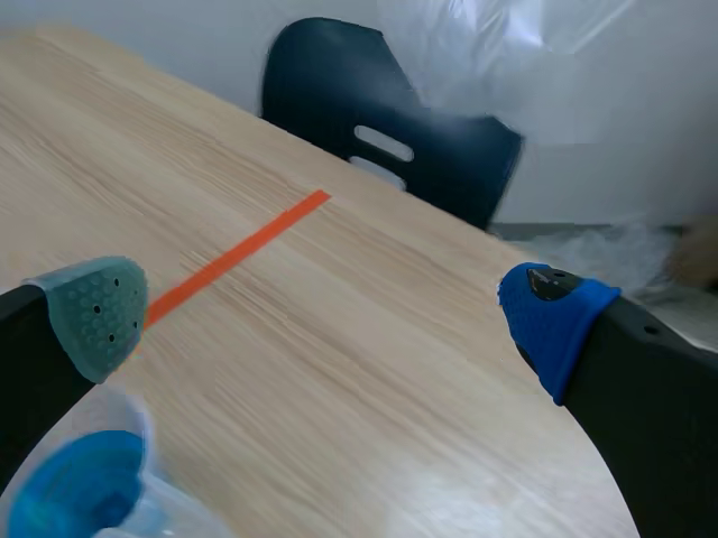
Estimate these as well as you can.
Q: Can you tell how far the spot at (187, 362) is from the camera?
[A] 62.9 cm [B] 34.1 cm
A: B
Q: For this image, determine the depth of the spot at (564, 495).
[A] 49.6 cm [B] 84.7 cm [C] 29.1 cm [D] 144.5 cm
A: C
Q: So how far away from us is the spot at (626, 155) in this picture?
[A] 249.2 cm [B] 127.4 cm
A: B
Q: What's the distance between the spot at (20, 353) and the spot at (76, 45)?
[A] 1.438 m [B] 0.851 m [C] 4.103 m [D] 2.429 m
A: B
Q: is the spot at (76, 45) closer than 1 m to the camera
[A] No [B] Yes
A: B
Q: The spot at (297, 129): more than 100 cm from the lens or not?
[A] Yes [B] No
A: B
